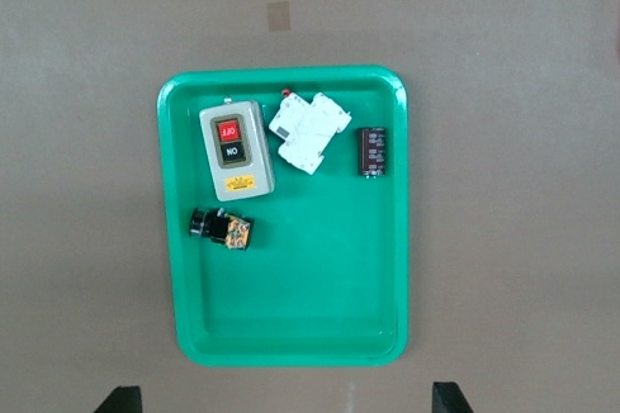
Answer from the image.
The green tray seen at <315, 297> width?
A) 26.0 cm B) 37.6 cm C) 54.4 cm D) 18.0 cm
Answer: A
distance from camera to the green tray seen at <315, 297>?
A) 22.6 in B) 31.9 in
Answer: A
